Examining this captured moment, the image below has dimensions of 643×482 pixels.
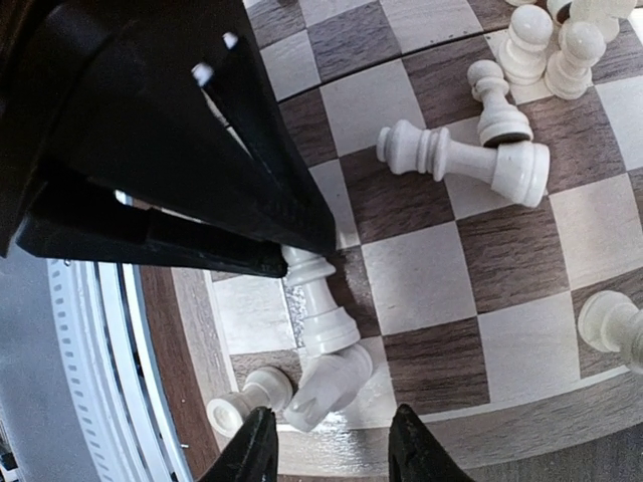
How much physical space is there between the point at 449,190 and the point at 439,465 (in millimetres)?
75

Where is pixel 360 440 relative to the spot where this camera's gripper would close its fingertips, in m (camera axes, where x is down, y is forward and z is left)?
(0.016, 0.013, -0.010)

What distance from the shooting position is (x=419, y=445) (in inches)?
2.66

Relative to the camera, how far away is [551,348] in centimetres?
8.5

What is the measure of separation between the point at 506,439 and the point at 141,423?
0.695 feet

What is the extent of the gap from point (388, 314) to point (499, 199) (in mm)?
49

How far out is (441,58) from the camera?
99mm

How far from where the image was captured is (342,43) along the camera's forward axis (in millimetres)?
111

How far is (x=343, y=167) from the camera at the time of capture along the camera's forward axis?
0.361 ft

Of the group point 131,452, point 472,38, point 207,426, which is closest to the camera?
point 472,38

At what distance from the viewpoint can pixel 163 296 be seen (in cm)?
17.2

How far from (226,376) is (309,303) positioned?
0.056 metres

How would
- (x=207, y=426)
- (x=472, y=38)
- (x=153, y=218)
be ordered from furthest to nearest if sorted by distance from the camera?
1. (x=207, y=426)
2. (x=472, y=38)
3. (x=153, y=218)

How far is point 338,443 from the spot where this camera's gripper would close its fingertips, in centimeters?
2.5

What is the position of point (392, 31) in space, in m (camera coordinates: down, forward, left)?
(-0.074, 0.105, -0.023)

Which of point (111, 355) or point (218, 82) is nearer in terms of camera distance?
point (218, 82)

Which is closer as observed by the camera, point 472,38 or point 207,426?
point 472,38

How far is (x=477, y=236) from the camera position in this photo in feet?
0.310

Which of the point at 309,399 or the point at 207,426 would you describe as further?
the point at 207,426

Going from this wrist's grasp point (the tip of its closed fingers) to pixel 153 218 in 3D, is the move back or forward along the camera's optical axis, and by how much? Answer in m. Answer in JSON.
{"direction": "back", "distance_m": 0.020}

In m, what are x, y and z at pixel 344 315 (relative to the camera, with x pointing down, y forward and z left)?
(0.023, 0.099, -0.005)

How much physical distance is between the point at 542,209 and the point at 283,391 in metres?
0.102

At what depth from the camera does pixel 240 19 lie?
7.0 centimetres

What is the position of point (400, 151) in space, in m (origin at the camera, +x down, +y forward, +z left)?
(-0.024, 0.089, -0.020)

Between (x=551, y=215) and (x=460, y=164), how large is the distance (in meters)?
0.033

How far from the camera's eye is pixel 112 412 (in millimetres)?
190

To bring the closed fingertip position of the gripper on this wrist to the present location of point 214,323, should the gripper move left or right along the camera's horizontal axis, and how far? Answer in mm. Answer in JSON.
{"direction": "left", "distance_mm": 46}
